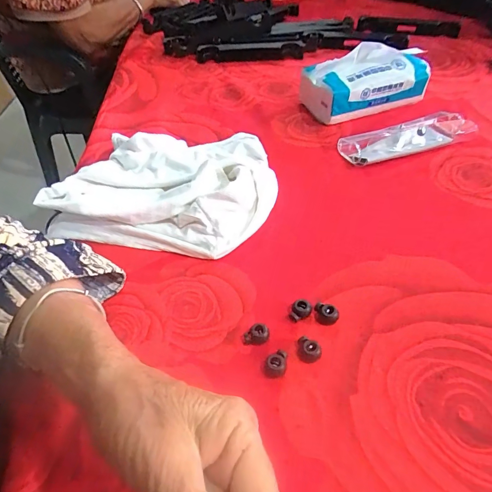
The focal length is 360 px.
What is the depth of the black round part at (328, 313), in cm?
28.6
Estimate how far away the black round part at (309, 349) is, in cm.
26.7
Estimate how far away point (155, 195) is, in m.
0.37
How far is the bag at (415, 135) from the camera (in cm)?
44.4
